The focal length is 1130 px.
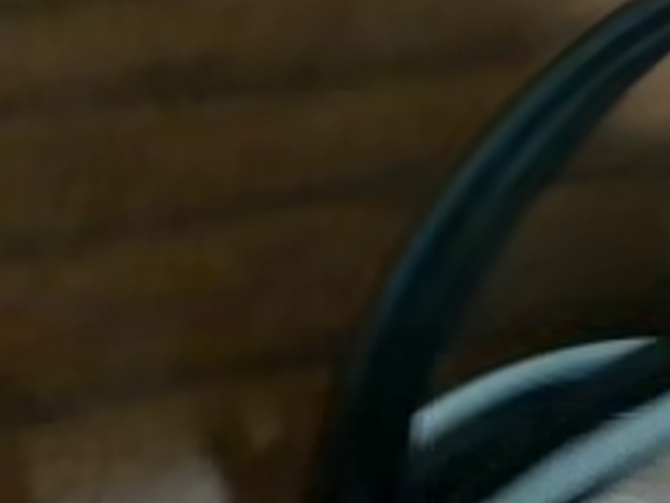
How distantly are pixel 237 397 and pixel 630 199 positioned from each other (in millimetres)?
42

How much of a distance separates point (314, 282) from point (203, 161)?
0.59 inches

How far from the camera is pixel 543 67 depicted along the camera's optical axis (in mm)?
103

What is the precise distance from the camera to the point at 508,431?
0.10 metres

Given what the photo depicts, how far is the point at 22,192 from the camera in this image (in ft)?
0.33

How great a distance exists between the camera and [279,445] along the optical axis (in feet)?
0.35

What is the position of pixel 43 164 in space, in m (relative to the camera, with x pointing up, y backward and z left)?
(0.007, -0.100, 0.025)

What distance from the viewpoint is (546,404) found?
0.10m

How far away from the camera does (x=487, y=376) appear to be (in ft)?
0.35

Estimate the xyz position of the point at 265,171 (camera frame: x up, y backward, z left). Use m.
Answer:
(0.007, -0.103, 0.006)

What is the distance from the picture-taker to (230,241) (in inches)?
4.08

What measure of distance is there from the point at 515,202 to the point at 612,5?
22mm

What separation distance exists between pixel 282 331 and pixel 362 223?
1.2cm

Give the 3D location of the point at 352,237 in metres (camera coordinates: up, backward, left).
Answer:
(0.001, -0.105, -0.002)

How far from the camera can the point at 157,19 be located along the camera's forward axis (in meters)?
0.10

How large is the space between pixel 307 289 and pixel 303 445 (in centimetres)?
1.5

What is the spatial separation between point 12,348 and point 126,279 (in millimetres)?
12

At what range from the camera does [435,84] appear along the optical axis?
0.10m
